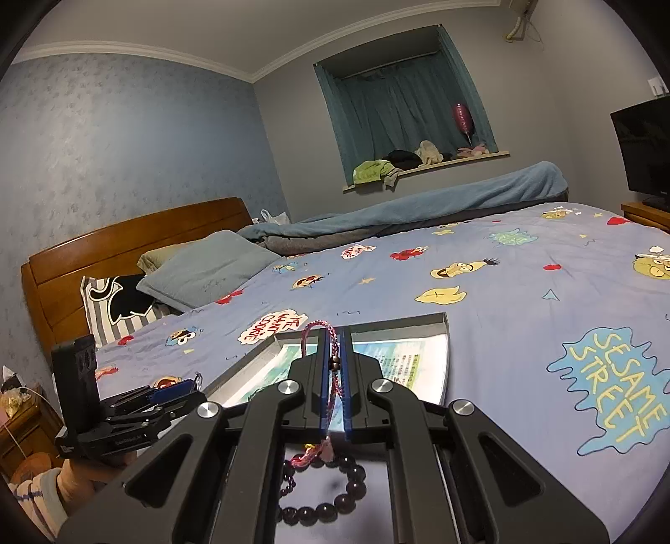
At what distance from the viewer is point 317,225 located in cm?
138.5

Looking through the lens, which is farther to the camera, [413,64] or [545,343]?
[413,64]

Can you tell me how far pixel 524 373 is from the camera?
0.186 m

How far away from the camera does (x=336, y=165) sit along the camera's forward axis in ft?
7.709

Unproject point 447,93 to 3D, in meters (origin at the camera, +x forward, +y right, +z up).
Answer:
(2.116, 1.279, 2.005)

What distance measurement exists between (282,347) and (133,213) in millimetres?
1412

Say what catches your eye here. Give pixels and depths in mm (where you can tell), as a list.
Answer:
- pink cord bracelet [314,329]
- wooden headboard [126,239]: 1071 mm

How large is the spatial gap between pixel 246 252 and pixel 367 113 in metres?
2.301

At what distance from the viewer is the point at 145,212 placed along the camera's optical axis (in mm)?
1249

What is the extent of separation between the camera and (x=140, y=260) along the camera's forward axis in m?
1.108

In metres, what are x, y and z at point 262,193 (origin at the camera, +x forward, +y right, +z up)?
(2.308, -0.660, 0.777)

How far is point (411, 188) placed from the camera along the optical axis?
85.68 inches

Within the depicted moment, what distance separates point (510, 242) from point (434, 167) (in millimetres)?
1769

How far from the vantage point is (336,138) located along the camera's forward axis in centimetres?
224.5

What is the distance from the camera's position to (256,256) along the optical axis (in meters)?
1.329

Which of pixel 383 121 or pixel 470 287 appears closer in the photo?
pixel 470 287

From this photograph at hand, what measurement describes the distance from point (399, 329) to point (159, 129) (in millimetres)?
2009
